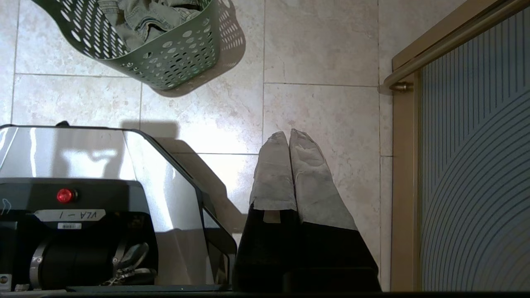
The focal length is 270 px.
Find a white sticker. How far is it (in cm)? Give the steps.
Location: (63, 226)
Edge pixels: (57, 226), (81, 226)
Size in the image = 81 - 57 = 24 px
Real size ≈ 4.0 cm
Distance = focal length × real size / size in the image = 270 × 4.0 / 24 = 45.0 cm
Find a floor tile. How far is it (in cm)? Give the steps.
Location: (321, 32)
Edge pixels: (265, 42), (377, 42)
Size in the image = 377 - 265 = 112 px
Real size ≈ 32.0 cm
Distance = focal length × real size / size in the image = 270 × 32.0 / 112 = 77.1 cm
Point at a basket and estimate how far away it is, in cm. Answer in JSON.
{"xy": [179, 54], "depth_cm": 52.3}
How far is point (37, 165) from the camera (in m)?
0.458
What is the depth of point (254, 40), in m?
0.740
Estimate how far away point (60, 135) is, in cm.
46.3
